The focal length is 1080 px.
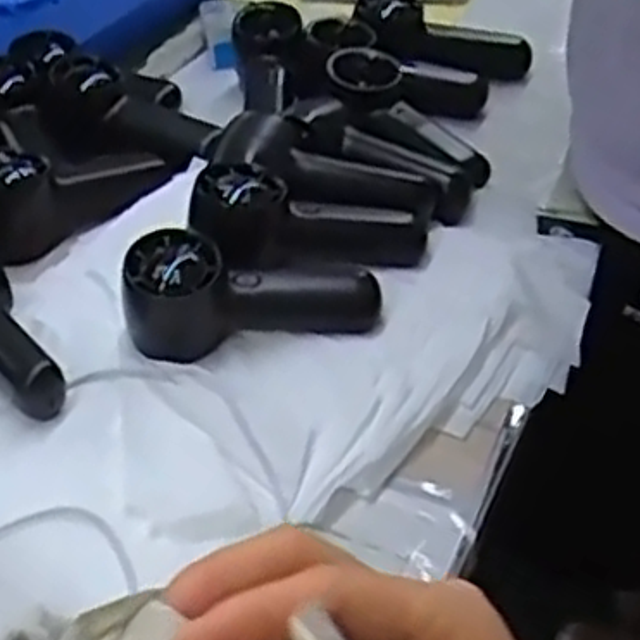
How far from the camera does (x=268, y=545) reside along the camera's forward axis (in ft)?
0.854

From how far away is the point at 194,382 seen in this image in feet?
2.014

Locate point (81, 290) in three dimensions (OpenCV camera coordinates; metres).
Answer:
(-0.158, -0.019, 0.704)

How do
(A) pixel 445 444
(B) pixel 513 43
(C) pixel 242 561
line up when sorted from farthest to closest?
(B) pixel 513 43 > (A) pixel 445 444 > (C) pixel 242 561

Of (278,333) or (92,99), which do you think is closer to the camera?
(278,333)

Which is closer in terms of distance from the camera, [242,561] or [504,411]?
[242,561]

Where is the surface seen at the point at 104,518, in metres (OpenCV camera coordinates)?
(-0.112, 0.103, 0.557)

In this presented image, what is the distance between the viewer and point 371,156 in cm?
75.9

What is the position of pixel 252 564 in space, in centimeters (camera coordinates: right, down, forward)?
(-1.6, 5.8, 25.6)

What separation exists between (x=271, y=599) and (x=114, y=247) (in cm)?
53.0

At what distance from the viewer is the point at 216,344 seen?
0.644 m

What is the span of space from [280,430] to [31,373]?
146 millimetres

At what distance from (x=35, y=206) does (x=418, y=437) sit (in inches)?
13.06

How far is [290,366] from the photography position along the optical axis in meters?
0.626

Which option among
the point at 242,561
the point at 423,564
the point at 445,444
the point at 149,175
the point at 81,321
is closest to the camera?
the point at 242,561

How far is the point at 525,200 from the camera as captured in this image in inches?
31.06

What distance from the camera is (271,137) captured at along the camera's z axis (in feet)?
2.369

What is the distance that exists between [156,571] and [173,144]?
40.4 cm

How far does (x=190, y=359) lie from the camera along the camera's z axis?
633 millimetres

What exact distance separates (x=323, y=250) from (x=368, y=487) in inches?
6.60

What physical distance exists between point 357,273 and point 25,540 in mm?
251

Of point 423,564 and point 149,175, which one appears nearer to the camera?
point 423,564

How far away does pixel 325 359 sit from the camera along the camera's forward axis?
63.1 centimetres
